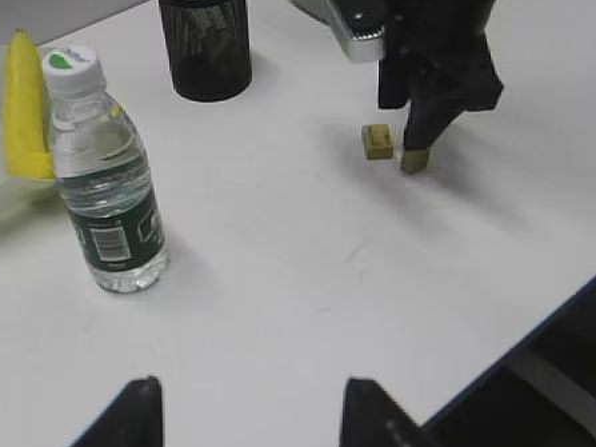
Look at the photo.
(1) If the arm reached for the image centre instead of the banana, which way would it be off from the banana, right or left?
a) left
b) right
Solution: b)
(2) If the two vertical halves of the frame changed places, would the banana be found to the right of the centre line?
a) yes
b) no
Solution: a)
